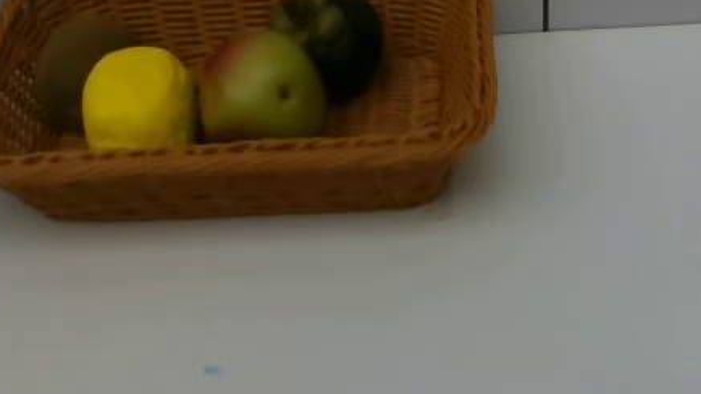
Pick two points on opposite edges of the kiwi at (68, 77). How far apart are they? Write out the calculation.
Real size ~ 6.9 cm
Endpoints: (44, 112), (110, 18)
Size in pixels = sqrt((110 - 44)**2 + (112 - 18)**2) = 115 px
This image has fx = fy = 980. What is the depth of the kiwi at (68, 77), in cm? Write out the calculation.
Distance = focal length * real size / size in pixels = 980 * 6.9 / 115 = 58.8 cm
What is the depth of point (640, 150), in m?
0.586
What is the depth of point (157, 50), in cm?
55.1
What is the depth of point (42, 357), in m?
0.491
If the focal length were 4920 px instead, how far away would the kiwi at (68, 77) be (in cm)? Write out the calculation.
Distance = focal length * real size / size in pixels = 4920 * 6.9 / 115 = 295.2 cm
